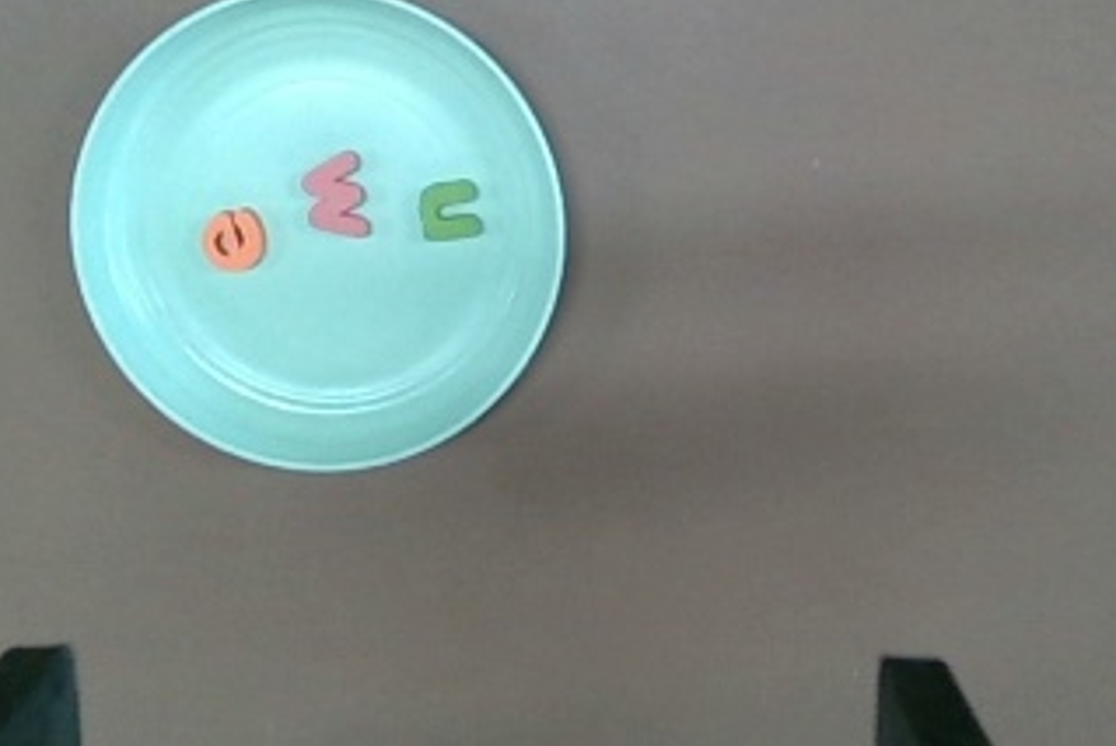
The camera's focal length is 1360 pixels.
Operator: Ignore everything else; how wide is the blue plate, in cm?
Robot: roughly 19.7 cm
